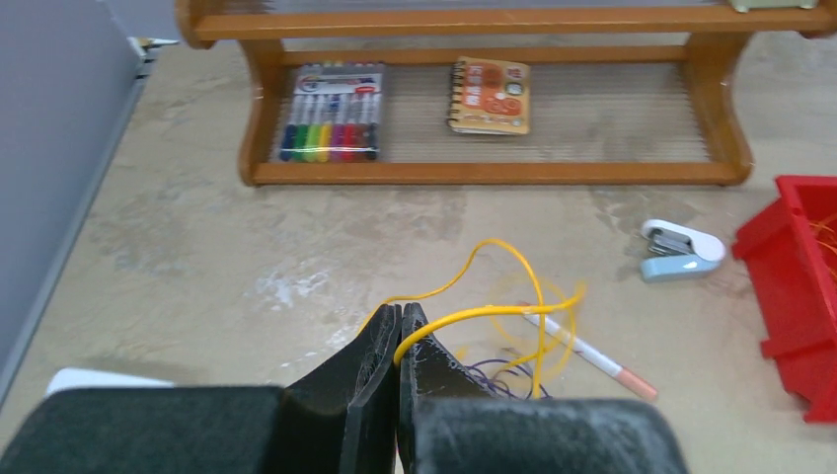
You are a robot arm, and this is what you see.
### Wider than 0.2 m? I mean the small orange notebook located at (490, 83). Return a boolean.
false

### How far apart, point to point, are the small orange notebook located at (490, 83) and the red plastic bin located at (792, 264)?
31.7 cm

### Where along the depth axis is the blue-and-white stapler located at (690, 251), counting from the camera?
37.0 cm

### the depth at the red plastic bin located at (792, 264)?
32.5 cm

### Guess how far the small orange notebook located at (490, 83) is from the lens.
46.3 cm

